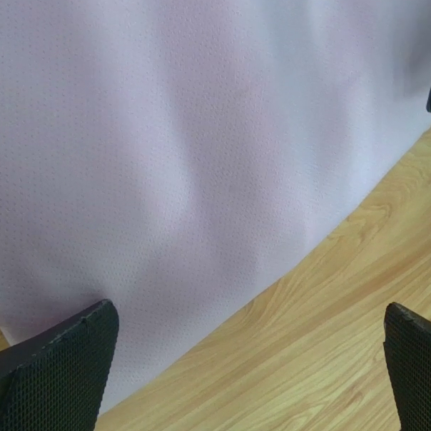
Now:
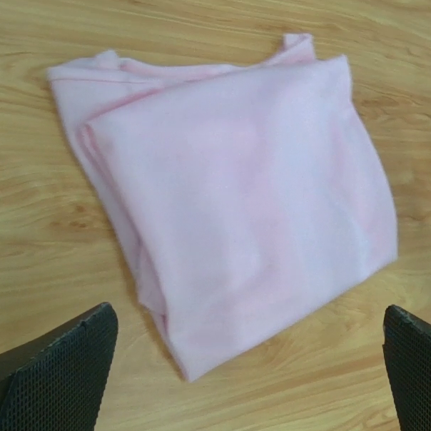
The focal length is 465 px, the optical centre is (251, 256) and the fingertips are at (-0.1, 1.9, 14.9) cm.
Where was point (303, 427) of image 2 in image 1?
[302, 391]
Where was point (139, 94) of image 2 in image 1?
out of view
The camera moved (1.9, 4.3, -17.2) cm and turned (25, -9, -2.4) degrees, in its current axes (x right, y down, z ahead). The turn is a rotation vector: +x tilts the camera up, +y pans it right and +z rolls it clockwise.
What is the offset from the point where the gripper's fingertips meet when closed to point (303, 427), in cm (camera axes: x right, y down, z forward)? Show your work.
Match in image 1: (302, 391)
Lens distortion: small
Corrected for the turn = (302, 391) rotated by (-25, 9, 2.4) degrees = (392, 679)
Parallax in y = 679 − 427 = 252 px
Pixels from centre = 679 − 256 = 423 px
Depth = (focal length × move down − pixels from centre × move ahead) / parallax = (465 × 4.3 − 423 × (-17.2)) / 252 = (1999.5 − (-7275.6)) / 252 = 9275.1 / 252 = 36.8 cm
Right of the camera = (x − centre x) × depth / focal length = (303 − 251) × 36.8 / 465 = 4.1 cm
Down from the camera = (y − centre y) × depth / focal length = (427 − 256) × 36.8 / 465 = 13.5 cm
From the fingertips = (right, down, depth) − fingertips = (4.1, 13.5, 36.8) − (-0.1, 1.9, 14.9) = (4.2, 11.6, 21.9) cm
Is that point where the fingertips would close? no
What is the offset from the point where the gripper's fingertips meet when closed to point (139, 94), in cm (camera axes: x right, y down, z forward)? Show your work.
Match in image 1: out of view, so can't triangulate
Depth by eye ≈ 32.5 cm
Right of the camera = (x − centre x) × depth / focal length = (139 − 251) × 32.5 / 465 = -7.8 cm
Down from the camera = (y − centre y) × depth / focal length = (94 − 256) × 32.5 / 465 = -11.3 cm
From the fingertips = (right, down, depth) − fingertips = (-7.8, -11.3, 32.5) − (-0.1, 1.9, 14.9) = (-7.7, -13.2, 17.6) cm
Is that point where the fingertips would close? no
